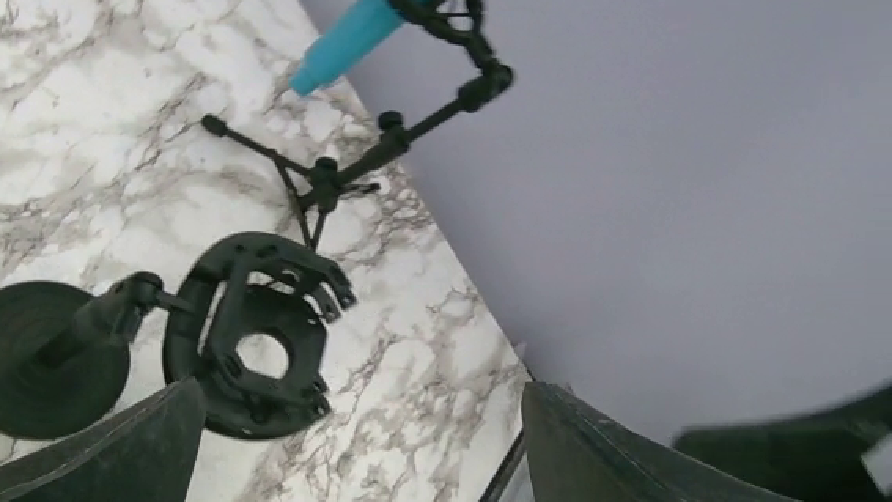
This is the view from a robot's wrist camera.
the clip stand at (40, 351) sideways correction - left 22.7 cm
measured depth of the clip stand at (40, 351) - 40.4 cm
